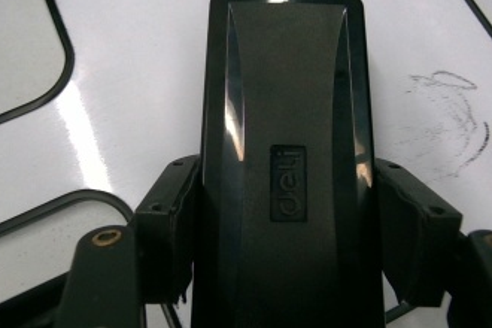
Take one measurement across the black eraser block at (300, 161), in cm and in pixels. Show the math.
Real span ≈ 4.1 cm
Endpoints: (202, 161), (371, 161)
Apparent span = 371 − 202 = 169 px
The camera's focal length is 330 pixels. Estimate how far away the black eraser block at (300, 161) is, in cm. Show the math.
Depth = focal length × real span / apparent span = 330 × 4.1 / 169 = 8.0 cm
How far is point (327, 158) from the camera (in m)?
0.078
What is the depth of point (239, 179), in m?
0.077
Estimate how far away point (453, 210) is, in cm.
6.2
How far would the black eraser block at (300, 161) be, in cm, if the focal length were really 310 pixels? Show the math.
Depth = focal length × real span / apparent span = 310 × 4.1 / 169 = 7.5 cm
